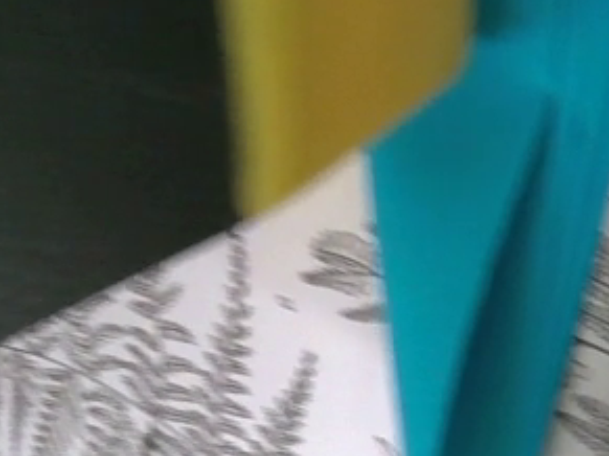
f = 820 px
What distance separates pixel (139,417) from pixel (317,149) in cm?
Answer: 11.3 cm
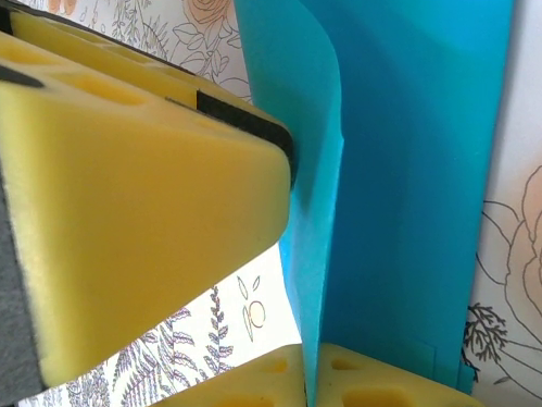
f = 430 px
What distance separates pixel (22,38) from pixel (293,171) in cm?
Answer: 5.9 cm
